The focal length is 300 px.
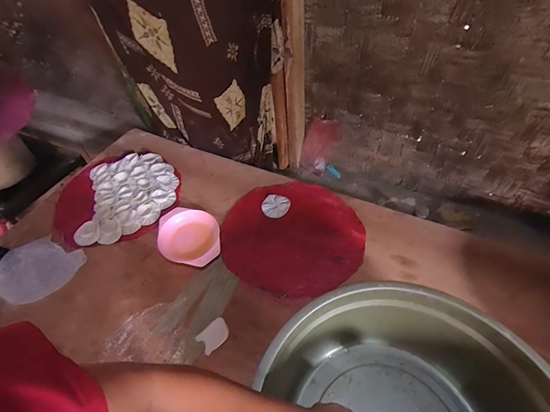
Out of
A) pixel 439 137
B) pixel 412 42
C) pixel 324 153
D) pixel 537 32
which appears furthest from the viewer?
pixel 324 153

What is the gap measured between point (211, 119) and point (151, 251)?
16.95 inches

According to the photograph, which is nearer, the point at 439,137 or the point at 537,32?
the point at 537,32

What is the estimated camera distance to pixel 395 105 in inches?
30.66

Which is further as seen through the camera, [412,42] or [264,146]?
[264,146]

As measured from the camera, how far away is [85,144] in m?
1.458

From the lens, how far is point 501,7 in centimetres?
53.8

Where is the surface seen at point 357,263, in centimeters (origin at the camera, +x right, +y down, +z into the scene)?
(19.0, 13.3, 70.2)

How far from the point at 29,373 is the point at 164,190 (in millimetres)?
693

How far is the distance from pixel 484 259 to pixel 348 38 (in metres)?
0.603

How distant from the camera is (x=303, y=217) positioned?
2.585ft

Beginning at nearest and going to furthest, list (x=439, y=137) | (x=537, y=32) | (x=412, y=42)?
(x=537, y=32)
(x=412, y=42)
(x=439, y=137)

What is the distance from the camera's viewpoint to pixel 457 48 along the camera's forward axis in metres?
0.621

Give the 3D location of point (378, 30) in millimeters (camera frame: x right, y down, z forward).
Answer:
(227, -382, 663)

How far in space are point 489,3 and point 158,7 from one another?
0.658 m

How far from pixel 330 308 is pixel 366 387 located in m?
0.194

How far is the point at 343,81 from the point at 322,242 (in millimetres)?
425

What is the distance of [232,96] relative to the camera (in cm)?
79.6

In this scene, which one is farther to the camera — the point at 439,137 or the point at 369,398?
the point at 439,137

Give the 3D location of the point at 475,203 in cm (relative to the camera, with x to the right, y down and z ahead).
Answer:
(59.4, -0.9, 89.9)

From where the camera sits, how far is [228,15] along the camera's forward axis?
647 millimetres

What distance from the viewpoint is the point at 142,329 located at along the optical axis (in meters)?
0.635

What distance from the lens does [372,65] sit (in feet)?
2.382
